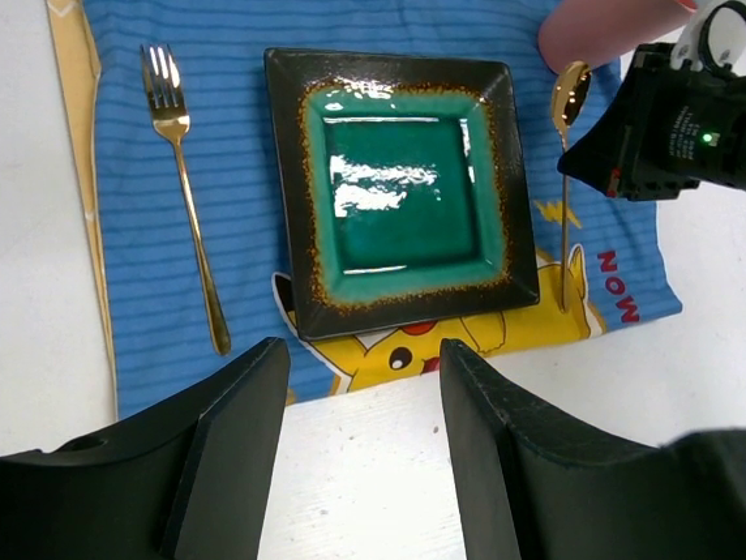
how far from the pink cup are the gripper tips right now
14.9 inches
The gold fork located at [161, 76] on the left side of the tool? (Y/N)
Y
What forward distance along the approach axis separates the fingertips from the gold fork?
9.8 inches
